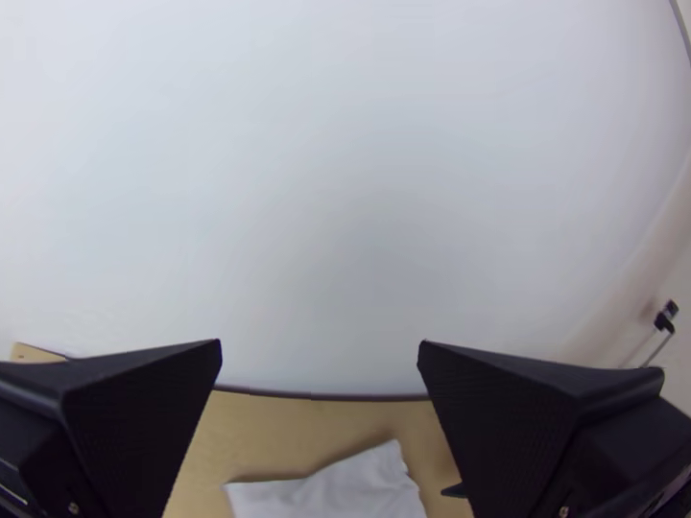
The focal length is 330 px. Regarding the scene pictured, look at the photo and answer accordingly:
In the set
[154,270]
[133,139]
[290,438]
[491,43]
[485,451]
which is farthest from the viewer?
[290,438]

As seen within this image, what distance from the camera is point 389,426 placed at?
64.3 centimetres

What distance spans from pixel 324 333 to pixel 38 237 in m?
0.455

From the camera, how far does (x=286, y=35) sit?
0.847 feet

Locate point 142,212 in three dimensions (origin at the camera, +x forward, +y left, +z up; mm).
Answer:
(321, 227, 54)

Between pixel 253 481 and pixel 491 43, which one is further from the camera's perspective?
pixel 253 481

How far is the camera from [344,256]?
44.2 centimetres

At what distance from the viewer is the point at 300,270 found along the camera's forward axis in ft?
1.433

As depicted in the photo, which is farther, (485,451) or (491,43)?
(491,43)

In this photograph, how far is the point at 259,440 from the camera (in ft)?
1.605

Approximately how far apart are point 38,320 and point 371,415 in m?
0.662

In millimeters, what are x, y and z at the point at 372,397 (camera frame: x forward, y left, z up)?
(728, -68, -324)

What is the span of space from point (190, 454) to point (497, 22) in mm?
730

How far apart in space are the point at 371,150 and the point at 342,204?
7.5 centimetres

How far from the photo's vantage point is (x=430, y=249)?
47.9 cm

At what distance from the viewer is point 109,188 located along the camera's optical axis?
291mm

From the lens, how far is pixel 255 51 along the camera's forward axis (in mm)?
260

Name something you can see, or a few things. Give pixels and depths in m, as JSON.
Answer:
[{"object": "t-shirt", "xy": [342, 489], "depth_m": 0.474}]
